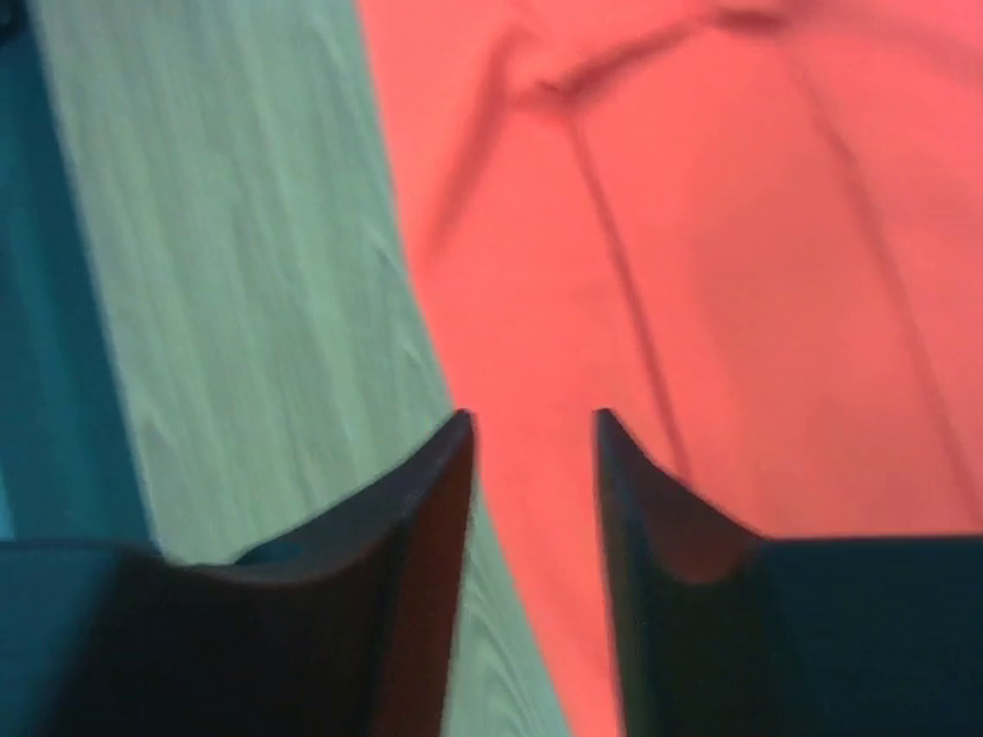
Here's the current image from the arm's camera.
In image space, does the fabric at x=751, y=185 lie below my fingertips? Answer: Nope.
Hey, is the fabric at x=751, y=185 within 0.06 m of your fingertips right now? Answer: Nope.
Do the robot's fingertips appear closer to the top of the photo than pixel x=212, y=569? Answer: Yep.
